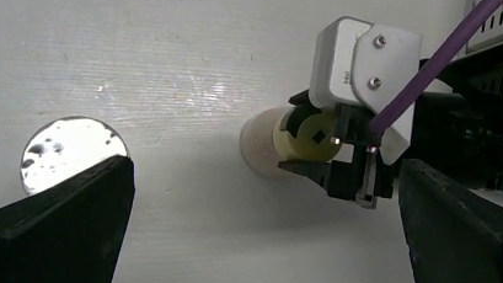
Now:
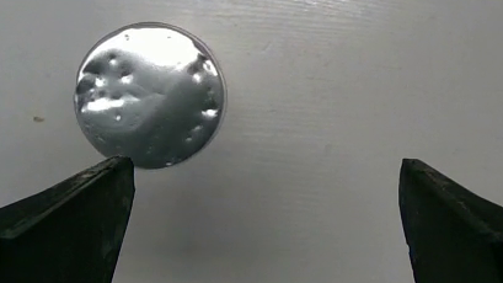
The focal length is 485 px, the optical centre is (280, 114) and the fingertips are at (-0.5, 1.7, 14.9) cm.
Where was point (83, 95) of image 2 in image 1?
[27, 169]
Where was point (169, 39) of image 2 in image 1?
[89, 128]
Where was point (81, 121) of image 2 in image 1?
[27, 189]
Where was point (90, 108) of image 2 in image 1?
[33, 179]
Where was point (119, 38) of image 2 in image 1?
[51, 128]
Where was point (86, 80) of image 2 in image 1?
[30, 159]
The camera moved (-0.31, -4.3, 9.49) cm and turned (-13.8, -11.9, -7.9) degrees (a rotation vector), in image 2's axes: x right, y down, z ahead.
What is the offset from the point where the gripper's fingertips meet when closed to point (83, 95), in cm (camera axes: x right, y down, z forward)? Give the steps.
Match in image 1: (27, 169)
Lens distortion: small
Corrected for the turn = (27, 169) rotated by (13.8, 11.9, 7.9) degrees = (146, 26)
Shift in y = 26 − 95 = -69 px
Pixels from centre = 26 − 114 = -88 px
Depth = (focal length × move down − pixels from centre × move ahead) ÷ shift = (485 × (-4.3) − (-88) × 9.49) ÷ (-69) = (-2085.5 − (-835.12)) ÷ (-69) = -1250.38 ÷ (-69) = 18.1 cm
Right of the camera = (x − centre x) × depth ÷ focal length = (83 − 280) × 18.1 ÷ 485 = -7.4 cm
Down from the camera = (y − centre y) × depth ÷ focal length = (95 − 114) × 18.1 ÷ 485 = -0.7 cm
From the fingertips = (right, down, depth) − fingertips = (-7.4, -0.7, 18.1) − (-0.5, 1.7, 14.9) = (-6.9, -2.4, 3.2) cm
Would the fingertips close on that exact spot? no
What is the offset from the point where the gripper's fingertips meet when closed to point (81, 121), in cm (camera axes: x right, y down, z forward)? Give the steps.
Match in image 1: (27, 189)
Lens distortion: small
Corrected for the turn = (27, 189) rotated by (13.8, 11.9, 7.9) degrees = (145, 44)
Shift in y = 44 − 121 = -77 px
Pixels from centre = 44 − 114 = -70 px
Depth = (focal length × move down − pixels from centre × move ahead) ÷ shift = (485 × (-4.3) − (-70) × 9.49) ÷ (-77) = (-2085.5 − (-664.3)) ÷ (-77) = -1421.2 ÷ (-77) = 18.5 cm
Right of the camera = (x − centre x) × depth ÷ focal length = (81 − 280) × 18.5 ÷ 485 = -7.6 cm
Down from the camera = (y − centre y) × depth ÷ focal length = (121 − 114) × 18.5 ÷ 485 = 0.3 cm
From the fingertips = (right, down, depth) − fingertips = (-7.6, 0.3, 18.5) − (-0.5, 1.7, 14.9) = (-7.1, -1.4, 3.6) cm
Would the fingertips close on that exact spot? no
